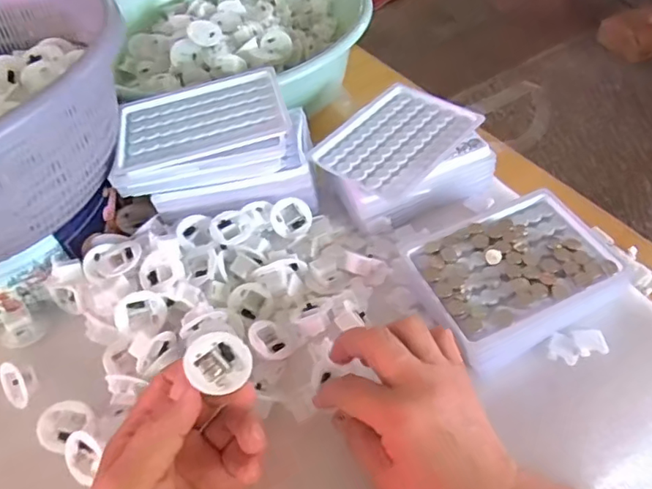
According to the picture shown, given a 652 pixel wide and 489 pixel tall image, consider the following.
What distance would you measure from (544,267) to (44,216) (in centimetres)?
33.8

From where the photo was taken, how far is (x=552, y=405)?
0.335 metres

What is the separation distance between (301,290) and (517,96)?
58.78 inches

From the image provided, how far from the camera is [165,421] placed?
0.266 metres

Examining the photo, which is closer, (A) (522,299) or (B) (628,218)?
(A) (522,299)

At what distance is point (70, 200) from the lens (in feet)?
1.261

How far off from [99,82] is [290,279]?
0.187 metres

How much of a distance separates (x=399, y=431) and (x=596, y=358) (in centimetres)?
16.4

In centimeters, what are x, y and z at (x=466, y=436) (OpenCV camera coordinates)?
(7.5, 10.2, 27.9)

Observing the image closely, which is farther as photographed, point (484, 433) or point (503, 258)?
point (503, 258)

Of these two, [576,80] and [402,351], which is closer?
[402,351]

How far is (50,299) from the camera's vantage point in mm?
439

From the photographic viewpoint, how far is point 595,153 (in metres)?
1.533

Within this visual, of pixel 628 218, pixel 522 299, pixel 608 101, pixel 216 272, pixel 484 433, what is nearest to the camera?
pixel 484 433

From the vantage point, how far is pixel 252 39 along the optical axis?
1.794 ft

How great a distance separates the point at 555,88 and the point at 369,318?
5.219 feet

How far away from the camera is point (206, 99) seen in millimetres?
447

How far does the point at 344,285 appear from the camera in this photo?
1.350 feet

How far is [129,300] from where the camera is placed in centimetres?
37.4

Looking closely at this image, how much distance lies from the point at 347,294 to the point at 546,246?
148 mm

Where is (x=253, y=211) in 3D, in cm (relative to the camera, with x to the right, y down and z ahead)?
(-5.8, -2.7, 43.5)

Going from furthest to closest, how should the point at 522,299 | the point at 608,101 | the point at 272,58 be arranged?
the point at 608,101, the point at 272,58, the point at 522,299

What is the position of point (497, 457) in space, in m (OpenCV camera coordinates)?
(0.093, 0.116, 0.284)
